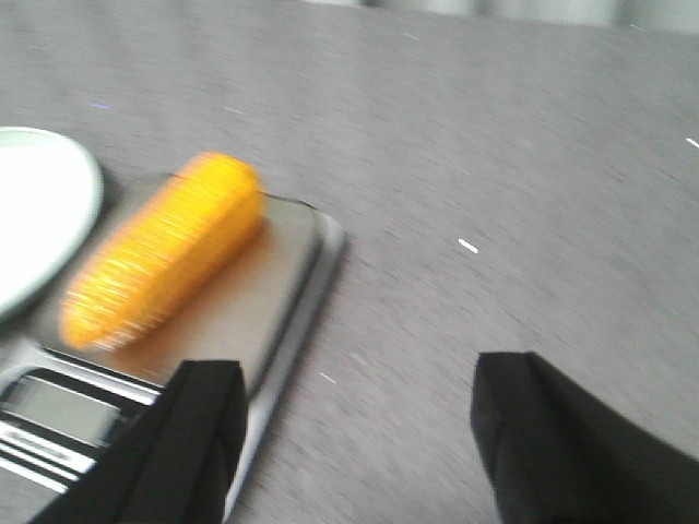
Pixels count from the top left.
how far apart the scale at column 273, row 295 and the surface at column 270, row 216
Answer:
6.2 cm
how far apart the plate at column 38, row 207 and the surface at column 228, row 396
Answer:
38.0 cm
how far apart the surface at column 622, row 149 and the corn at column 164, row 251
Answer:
35.0 cm
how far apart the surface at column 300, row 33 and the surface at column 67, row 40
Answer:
25.4 cm
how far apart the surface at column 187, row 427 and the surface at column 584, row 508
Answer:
5.9 cm
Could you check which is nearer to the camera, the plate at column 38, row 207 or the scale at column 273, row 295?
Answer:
the scale
